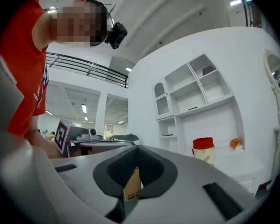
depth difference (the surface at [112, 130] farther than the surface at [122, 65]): 3.36 metres
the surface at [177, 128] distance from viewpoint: 0.75 metres
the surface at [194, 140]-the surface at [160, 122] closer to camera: the surface at [194, 140]
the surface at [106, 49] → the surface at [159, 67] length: 3.32 metres
